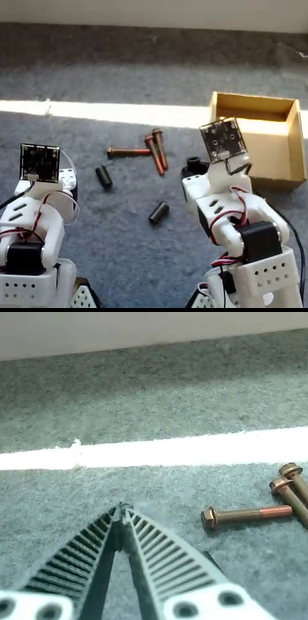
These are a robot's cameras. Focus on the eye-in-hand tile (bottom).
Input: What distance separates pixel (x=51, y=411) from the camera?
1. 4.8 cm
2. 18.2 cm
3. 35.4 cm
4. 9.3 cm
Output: 3
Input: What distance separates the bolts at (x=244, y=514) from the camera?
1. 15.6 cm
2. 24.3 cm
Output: 2
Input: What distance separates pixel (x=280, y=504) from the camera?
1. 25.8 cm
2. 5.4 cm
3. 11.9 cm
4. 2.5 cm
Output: 1
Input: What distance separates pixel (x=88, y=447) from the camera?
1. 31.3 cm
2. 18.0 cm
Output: 1
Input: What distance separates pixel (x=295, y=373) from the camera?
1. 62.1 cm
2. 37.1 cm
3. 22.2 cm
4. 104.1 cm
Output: 2
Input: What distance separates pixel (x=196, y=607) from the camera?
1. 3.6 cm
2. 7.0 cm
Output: 2
